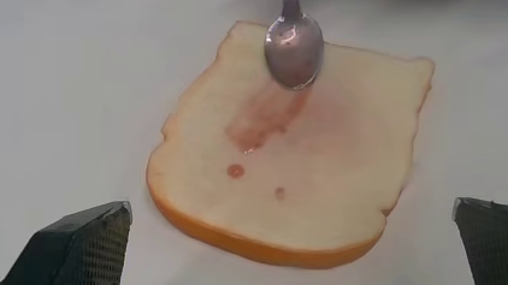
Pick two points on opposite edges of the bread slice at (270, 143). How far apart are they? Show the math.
Physical span ≈ 10.2 cm
Edge pixels: (166, 119), (408, 175)
Apparent span = √((408 − 166)² + (175 − 119)²) = 248 px
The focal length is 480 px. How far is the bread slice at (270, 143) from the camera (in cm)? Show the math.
Depth = focal length × physical span / apparent span = 480 × 10.2 / 248 = 19.7 cm
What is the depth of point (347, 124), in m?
0.206
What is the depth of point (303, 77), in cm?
21.8
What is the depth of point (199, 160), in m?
0.187
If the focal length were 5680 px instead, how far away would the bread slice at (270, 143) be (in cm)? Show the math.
Depth = focal length × physical span / apparent span = 5680 × 10.2 / 248 = 233.6 cm
